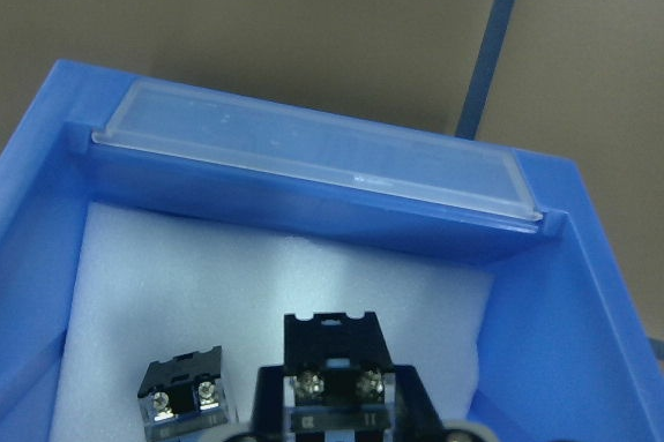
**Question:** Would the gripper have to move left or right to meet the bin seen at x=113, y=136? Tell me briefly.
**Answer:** That's left.

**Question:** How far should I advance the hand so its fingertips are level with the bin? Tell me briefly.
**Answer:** Approximately 2.4 centimetres.

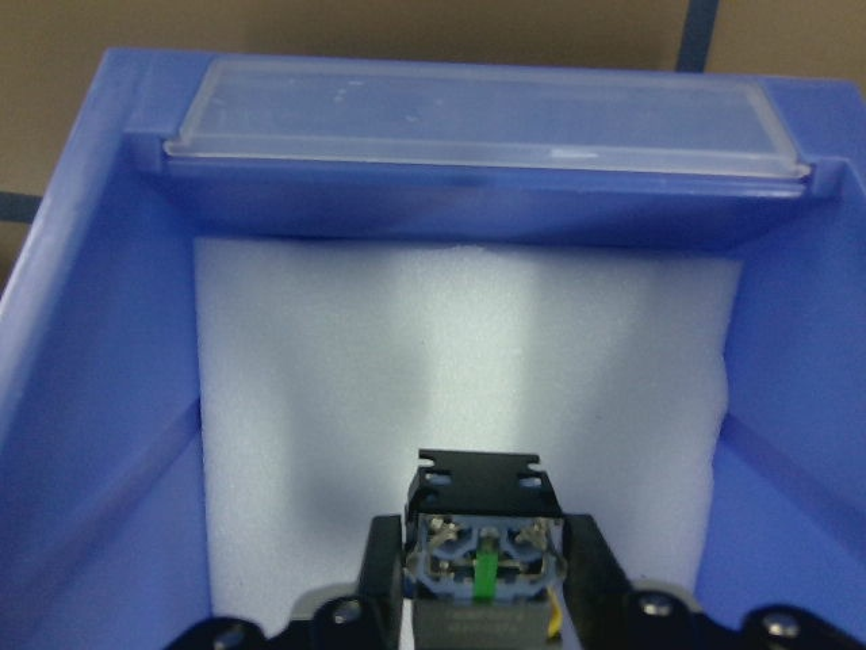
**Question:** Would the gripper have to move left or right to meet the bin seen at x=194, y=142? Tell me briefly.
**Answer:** That's left.

